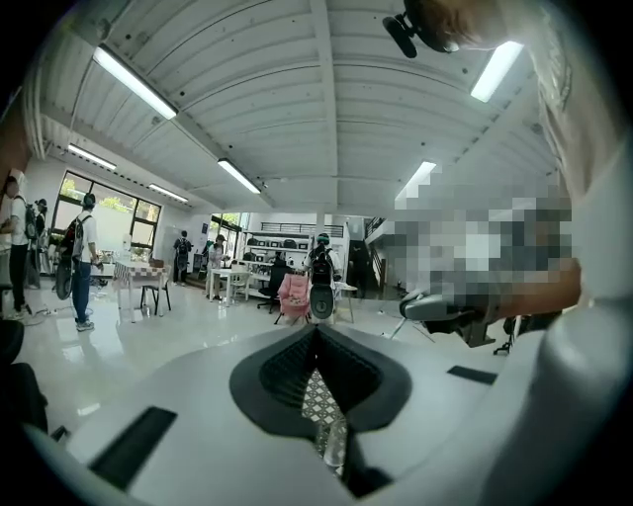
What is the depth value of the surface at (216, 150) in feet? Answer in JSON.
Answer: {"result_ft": 6.3}
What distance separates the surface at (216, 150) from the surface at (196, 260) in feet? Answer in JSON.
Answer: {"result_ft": 14.6}
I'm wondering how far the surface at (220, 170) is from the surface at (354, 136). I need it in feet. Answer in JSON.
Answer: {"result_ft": 9.0}
